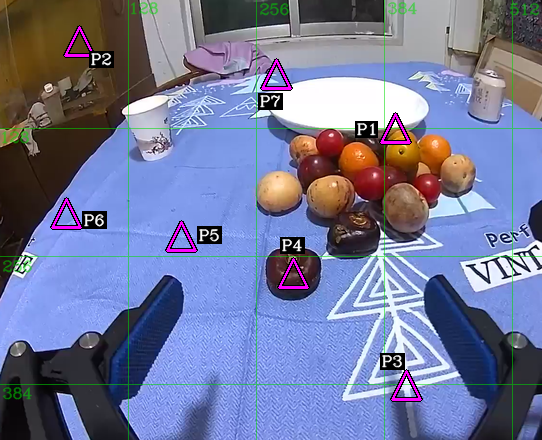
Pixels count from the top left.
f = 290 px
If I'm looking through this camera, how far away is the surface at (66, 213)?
32.8 cm.
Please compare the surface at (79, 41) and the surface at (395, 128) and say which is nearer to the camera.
The surface at (395, 128).
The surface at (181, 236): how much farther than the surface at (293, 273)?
7.2 cm.
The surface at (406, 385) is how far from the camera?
14.7 cm.
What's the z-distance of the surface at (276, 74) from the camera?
66.3 cm.
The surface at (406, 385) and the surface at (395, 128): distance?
29.5 cm.
